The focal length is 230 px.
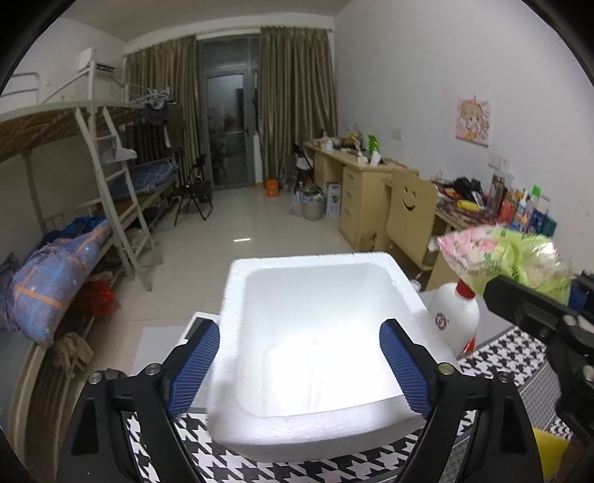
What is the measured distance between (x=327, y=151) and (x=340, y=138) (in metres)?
0.725

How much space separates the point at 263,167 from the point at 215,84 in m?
1.646

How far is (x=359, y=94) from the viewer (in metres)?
2.255

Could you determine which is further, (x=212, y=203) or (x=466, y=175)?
(x=212, y=203)

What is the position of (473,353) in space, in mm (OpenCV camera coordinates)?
(303, 165, 284)

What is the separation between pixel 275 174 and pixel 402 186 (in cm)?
268.2

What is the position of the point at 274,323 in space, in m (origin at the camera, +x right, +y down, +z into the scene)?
(-0.028, 0.076, 0.259)

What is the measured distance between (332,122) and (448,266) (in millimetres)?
3126

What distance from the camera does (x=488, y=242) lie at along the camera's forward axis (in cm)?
8.5

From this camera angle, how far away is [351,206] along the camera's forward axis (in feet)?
6.132

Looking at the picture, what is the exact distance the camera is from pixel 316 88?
2.802 meters

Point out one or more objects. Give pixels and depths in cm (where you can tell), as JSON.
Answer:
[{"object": "yellow sponge", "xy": [550, 453]}, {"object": "cloth", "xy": [501, 360]}, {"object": "white foam box", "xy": [238, 416], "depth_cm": 10.5}, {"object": "white remote", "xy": [195, 327]}]

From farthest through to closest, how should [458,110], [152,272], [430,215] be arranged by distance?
[152,272], [458,110], [430,215]

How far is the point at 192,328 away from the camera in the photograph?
328 millimetres

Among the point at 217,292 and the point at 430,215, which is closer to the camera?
the point at 430,215

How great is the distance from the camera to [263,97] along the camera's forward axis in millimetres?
2739

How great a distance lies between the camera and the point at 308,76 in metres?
2.660

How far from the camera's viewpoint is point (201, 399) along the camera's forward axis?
0.806 ft
